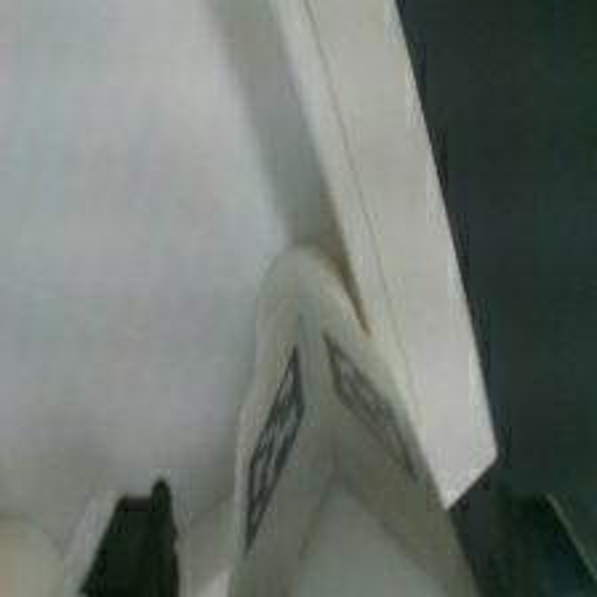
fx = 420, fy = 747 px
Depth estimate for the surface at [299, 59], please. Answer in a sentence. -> Its depth is about 11.0 cm.
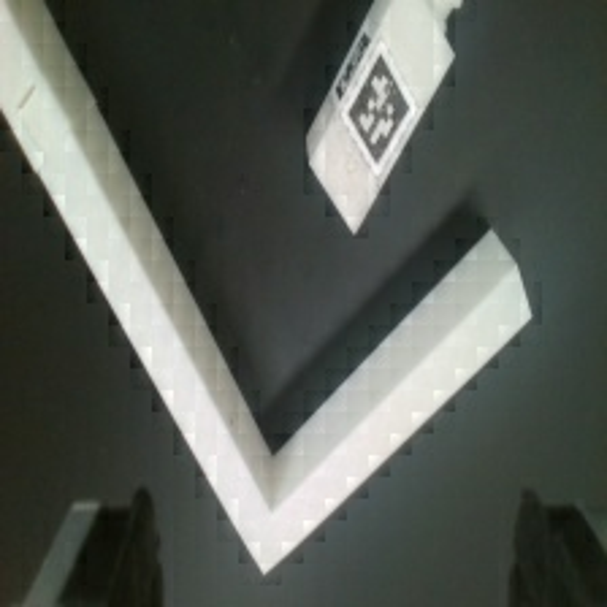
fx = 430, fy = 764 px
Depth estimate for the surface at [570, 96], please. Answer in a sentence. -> Its depth is about 22.5 cm.
